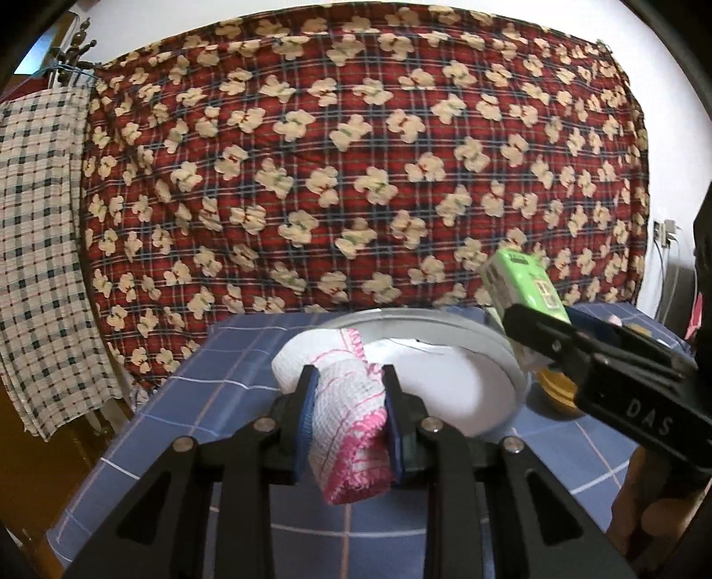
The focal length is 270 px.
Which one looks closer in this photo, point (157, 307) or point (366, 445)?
point (366, 445)

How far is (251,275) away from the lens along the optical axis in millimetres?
560

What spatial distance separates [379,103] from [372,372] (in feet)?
1.70

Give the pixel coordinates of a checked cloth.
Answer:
(40, 222)

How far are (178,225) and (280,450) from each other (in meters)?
0.63

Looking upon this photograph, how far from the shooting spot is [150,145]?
1.370 feet

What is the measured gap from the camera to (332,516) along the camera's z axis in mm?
170

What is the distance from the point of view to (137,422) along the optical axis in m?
0.24

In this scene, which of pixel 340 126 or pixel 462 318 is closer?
pixel 462 318

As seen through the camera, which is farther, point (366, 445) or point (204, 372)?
point (204, 372)

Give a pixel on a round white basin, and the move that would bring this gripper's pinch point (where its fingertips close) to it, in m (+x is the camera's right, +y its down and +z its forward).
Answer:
[498,345], offset (0.196, 0.018, 0.184)

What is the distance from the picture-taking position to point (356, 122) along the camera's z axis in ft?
1.40

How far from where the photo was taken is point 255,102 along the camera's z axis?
0.41 meters

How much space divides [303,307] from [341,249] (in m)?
0.16

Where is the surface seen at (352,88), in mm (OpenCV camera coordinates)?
(8, -426, 413)

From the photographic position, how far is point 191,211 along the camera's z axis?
0.49m

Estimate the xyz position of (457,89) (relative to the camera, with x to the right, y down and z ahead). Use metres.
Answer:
(0.228, -0.450, 0.400)

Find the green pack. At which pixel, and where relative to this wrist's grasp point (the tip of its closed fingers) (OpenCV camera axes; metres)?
(520, 280), offset (0.094, -0.048, -0.004)

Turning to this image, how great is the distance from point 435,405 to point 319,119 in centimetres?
50.9

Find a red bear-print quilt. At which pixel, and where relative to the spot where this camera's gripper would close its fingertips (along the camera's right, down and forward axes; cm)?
(356, 156), offset (1.5, -30.7, 31.5)

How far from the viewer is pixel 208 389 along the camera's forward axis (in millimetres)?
322
